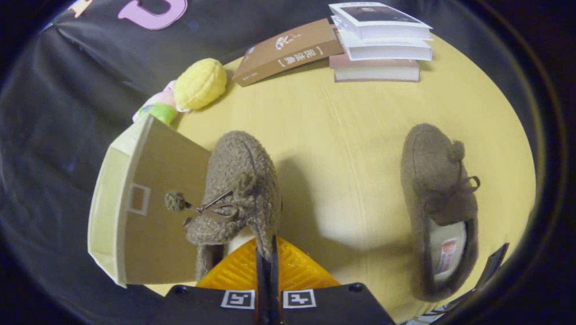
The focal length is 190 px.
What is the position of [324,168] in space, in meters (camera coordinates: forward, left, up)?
(0.267, -0.052, -0.010)

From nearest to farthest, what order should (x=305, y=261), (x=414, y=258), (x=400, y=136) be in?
(x=305, y=261), (x=414, y=258), (x=400, y=136)

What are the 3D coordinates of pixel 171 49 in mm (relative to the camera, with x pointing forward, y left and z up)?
(570, 496, 585)

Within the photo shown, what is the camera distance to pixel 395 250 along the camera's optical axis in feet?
0.61

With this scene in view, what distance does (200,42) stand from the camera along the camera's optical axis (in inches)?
22.87

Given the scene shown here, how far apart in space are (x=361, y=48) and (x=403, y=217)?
30.7cm

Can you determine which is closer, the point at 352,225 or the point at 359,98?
the point at 352,225

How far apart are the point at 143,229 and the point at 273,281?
19.2 cm

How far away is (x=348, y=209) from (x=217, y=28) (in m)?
0.82

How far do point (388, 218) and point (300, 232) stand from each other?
118 mm

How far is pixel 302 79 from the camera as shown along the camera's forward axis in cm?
36.4

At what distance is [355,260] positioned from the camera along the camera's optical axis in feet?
0.66

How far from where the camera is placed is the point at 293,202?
264 millimetres

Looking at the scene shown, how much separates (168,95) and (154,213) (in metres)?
0.50

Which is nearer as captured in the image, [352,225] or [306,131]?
[352,225]

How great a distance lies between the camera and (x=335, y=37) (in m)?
0.28

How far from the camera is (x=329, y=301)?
0.06m

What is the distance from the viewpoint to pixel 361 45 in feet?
0.82

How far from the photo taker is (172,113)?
485 mm

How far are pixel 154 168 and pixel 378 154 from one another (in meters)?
0.31

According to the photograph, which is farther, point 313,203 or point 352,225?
point 313,203

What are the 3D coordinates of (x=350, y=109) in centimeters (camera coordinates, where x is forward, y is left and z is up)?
(28.9, -10.3, 10.0)

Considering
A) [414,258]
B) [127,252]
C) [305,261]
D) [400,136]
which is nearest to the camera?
[305,261]
